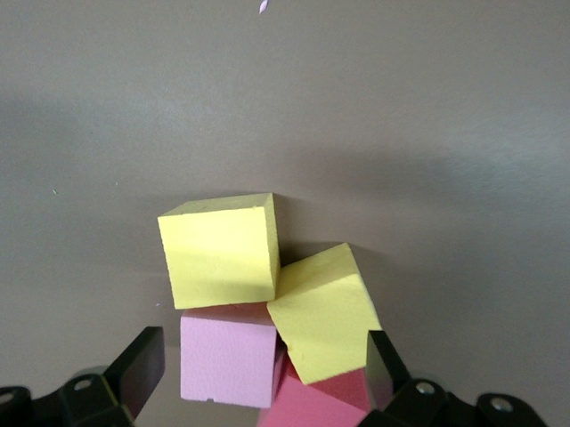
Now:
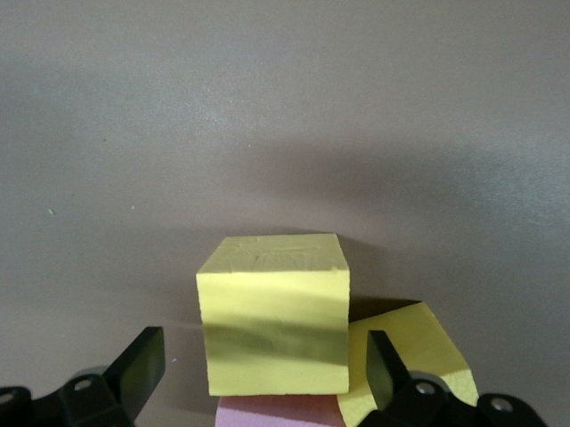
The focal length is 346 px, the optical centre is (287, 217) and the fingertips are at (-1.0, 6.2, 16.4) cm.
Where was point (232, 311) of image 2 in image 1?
[184, 243]
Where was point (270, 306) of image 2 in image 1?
[211, 237]
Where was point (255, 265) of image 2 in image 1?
[200, 210]
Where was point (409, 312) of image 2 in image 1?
[333, 250]
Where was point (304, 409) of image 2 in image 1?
[244, 315]
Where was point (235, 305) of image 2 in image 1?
[186, 238]
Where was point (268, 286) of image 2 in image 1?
[208, 222]
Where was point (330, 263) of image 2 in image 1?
[253, 204]
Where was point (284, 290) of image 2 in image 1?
[220, 224]
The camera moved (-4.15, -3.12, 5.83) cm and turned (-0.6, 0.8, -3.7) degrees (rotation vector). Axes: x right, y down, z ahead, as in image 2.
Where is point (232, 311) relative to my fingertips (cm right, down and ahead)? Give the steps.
Same point in image 1: (184, 243)
Lens distortion: small
With the camera's turn undone = (184, 243) rotated by (0.6, -0.8, 3.7) degrees = (177, 233)
Disparity in y = 233 − 311 = -78 px
Pixels from centre = 233 − 217 = 16 px
Depth = (focal length × move down − pixels from centre × move ahead) ÷ disparity = (346 × (-3.12) − 16 × 5.83) ÷ (-78) = (-1079.52 − 93.28) ÷ (-78) = -1172.8 ÷ (-78) = 15.0 cm
Right of the camera = (x − centre x) × depth ÷ focal length = (232 − 287) × 15.0 ÷ 346 = -2.4 cm
Down from the camera = (y − centre y) × depth ÷ focal length = (311 − 217) × 15.0 ÷ 346 = 4.1 cm
From the fingertips = (right, down, depth) − fingertips = (-2.4, 4.1, 15.0) − (-1.0, 6.2, 16.4) = (-1.4, -2.1, -1.4) cm
If I closed now, would that point be between the fingertips? no
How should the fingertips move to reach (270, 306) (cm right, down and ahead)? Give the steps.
Same point in image 1: (211, 237)
Lens distortion: small
With the camera's turn undone = (211, 237) rotated by (0.6, -0.8, 3.7) degrees = (205, 228)
Disparity in y = 228 − 306 = -78 px
Pixels from centre = 228 − 217 = 11 px
Depth = (focal length × move down − pixels from centre × move ahead) ÷ disparity = (346 × (-3.12) − 11 × 5.83) ÷ (-78) = (-1079.52 − 64.13) ÷ (-78) = -1143.65 ÷ (-78) = 14.7 cm
Right of the camera = (x − centre x) × depth ÷ focal length = (270 − 287) × 14.7 ÷ 346 = -0.7 cm
Down from the camera = (y − centre y) × depth ÷ focal length = (306 − 217) × 14.7 ÷ 346 = 3.8 cm
From the fingertips = (right, down, depth) − fingertips = (-0.7, 3.8, 14.7) − (-1.0, 6.2, 16.4) = (0.3, -2.4, -1.7) cm
If I closed now, would that point be between the fingertips? no
